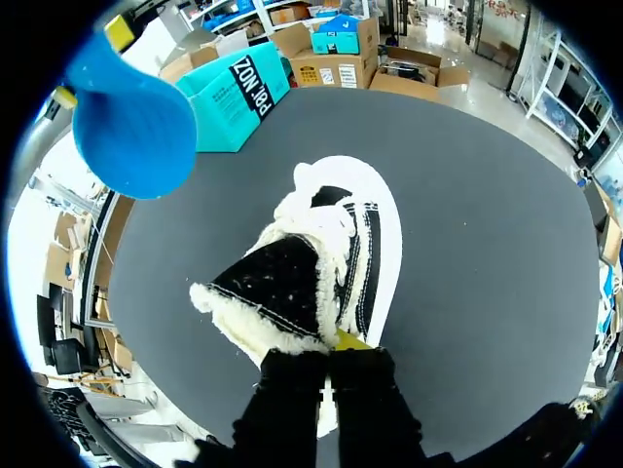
- the spot at (399, 169) distance from viewpoint: 9.9 inches
- the spot at (227, 406) to the spot at (399, 169) dist: 15.8 inches
- the spot at (238, 357) or the spot at (202, 145) nearer camera: the spot at (238, 357)
- the spot at (381, 314) to the spot at (454, 201) straight line: 6.8 inches
- Distance (the spot at (301, 113), the spot at (202, 145)): 8.2 inches
- depth of the spot at (227, 406): 7.6 inches
- the spot at (301, 113) minus the spot at (454, 201) depth: 4.1 inches
